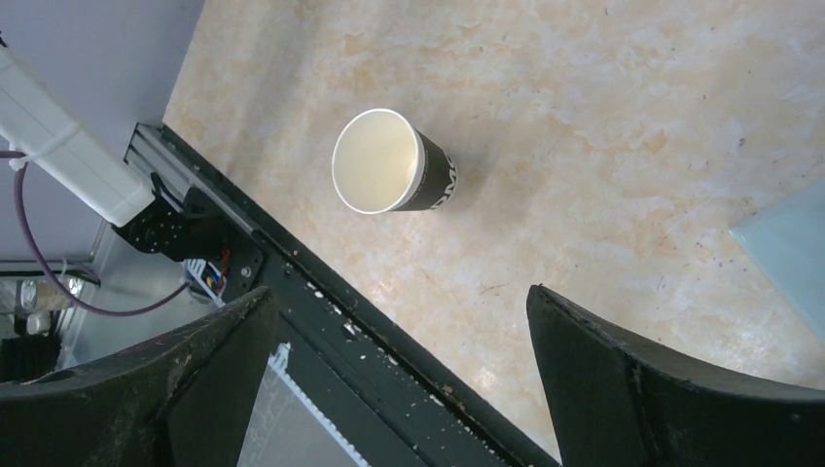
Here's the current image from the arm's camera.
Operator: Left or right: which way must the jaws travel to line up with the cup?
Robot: left
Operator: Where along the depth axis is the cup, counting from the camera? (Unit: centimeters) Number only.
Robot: 43.6
